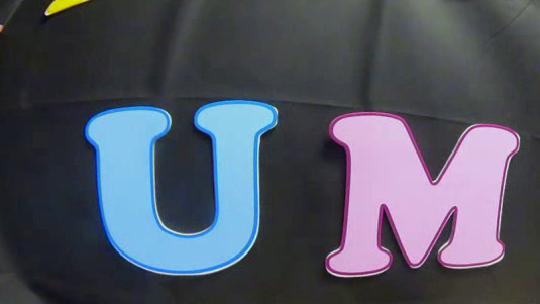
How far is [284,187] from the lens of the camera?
50.1cm

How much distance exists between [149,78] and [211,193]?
9.39 inches

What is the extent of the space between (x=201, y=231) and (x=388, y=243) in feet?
1.009

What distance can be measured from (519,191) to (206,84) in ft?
1.955

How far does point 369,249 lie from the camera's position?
1.584 ft

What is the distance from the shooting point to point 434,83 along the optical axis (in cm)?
48.2

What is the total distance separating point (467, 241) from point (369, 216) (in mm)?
194

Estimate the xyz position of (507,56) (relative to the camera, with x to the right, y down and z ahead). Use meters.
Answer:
(0.417, -0.237, 0.472)

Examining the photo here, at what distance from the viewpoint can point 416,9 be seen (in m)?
0.479

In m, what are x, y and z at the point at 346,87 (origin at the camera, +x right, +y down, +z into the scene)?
(0.113, -0.117, 0.491)

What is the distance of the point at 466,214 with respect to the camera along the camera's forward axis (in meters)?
0.470

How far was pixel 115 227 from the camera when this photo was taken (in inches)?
19.65

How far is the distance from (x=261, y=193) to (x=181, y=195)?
131mm

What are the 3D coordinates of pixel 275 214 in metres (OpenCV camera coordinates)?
(0.006, 0.110, 0.501)

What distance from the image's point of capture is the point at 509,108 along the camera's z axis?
1.546 ft

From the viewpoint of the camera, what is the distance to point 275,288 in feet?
1.635

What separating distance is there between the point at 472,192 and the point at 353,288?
0.942ft

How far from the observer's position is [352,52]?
48.9 centimetres
